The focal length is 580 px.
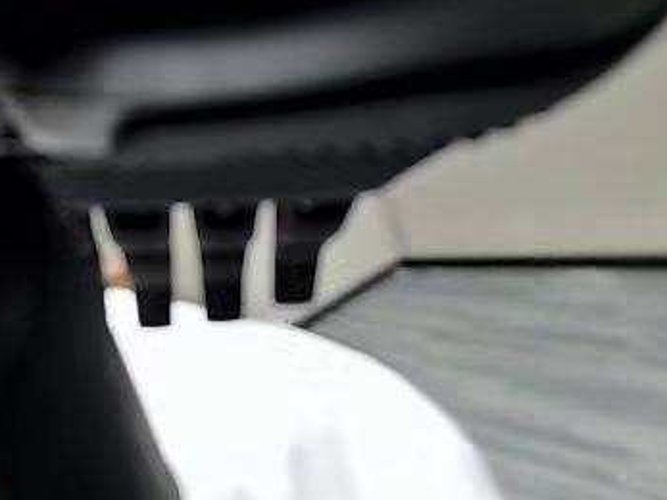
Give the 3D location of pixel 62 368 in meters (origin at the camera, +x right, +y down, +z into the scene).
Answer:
(-0.032, 0.014, 0.063)

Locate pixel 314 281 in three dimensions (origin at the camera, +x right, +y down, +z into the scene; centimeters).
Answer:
(-0.5, 0.7, 13.8)

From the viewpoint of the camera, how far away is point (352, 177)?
0.261 feet

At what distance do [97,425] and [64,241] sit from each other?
0.02m

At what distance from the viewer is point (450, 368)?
1.47 meters

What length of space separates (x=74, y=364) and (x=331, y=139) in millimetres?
39

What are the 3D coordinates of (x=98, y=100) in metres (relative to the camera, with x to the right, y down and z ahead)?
(-0.023, -0.015, 0.056)

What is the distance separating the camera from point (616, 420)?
1.14m

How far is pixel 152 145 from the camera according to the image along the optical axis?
62 mm

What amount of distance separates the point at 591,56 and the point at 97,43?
1.83 inches

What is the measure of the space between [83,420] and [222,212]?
5.1 centimetres

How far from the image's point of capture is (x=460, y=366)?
146.2cm

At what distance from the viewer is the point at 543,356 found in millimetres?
1393

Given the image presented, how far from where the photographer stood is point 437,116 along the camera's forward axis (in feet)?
0.21

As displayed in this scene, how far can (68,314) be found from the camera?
6.4cm

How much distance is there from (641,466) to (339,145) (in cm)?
113.9

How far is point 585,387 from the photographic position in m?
1.25

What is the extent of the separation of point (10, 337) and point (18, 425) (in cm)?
1.0
